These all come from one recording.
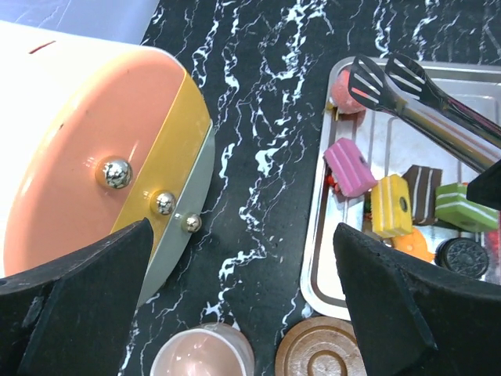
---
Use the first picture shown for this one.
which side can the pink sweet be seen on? Right
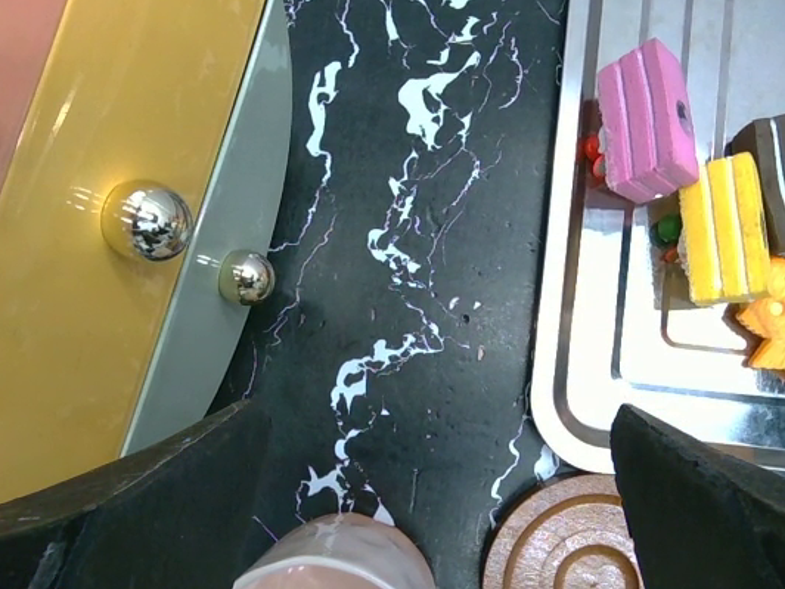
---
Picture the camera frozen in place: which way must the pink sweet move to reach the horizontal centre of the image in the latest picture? Left
